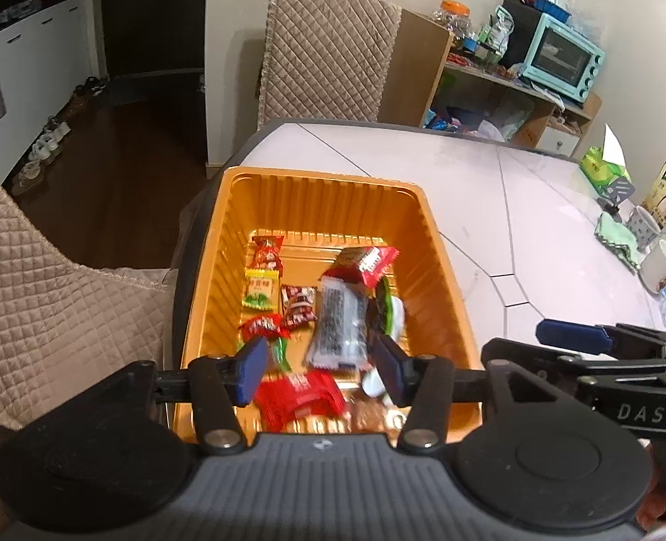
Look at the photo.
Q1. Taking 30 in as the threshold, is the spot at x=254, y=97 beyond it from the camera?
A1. Yes

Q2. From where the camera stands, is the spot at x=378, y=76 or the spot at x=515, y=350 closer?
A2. The spot at x=515, y=350

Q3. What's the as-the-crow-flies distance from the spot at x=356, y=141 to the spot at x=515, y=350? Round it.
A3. Approx. 18 in

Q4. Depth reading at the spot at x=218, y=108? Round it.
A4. Approx. 49 in

